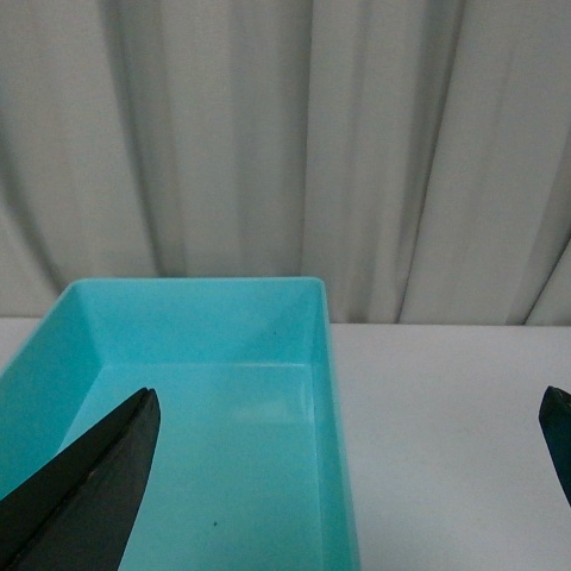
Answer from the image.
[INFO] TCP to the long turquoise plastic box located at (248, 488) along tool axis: 166 mm
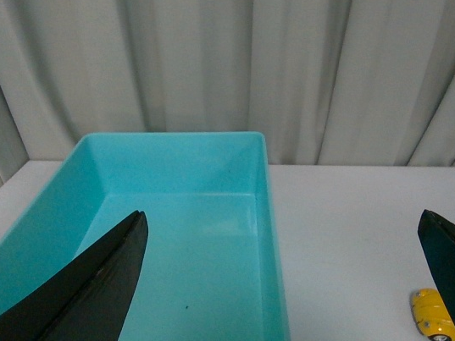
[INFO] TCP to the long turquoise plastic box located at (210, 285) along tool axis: 163 mm
